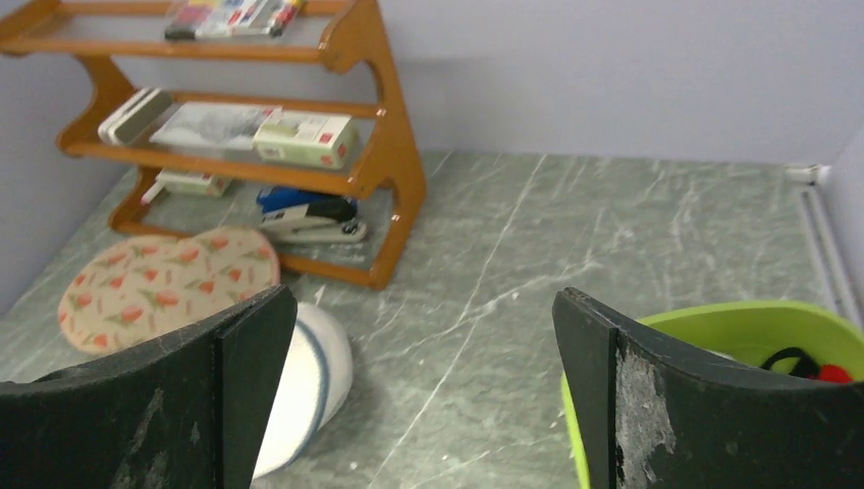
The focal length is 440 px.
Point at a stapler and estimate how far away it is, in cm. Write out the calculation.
Location: (322, 221)
Edges: (262, 220), (359, 220)
Apparent size = 359 - 262 = 97 px
Actual size: about 13.9 cm
Depth = focal length * actual size / apparent size = 440 * 13.9 / 97 = 63.1 cm
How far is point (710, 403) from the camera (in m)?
0.063
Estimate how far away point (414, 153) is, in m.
0.604
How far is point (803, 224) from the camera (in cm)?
54.7
